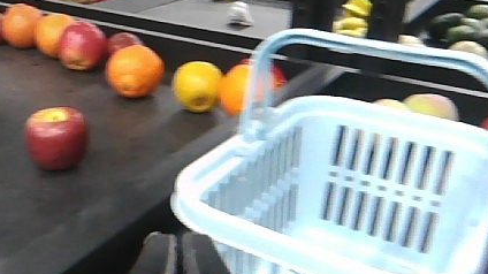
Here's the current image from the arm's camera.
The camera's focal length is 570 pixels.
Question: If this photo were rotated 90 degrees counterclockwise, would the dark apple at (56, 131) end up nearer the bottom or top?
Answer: Bottom

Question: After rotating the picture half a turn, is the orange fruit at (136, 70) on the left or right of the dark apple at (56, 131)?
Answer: Left

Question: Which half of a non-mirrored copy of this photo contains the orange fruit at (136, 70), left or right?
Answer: Left

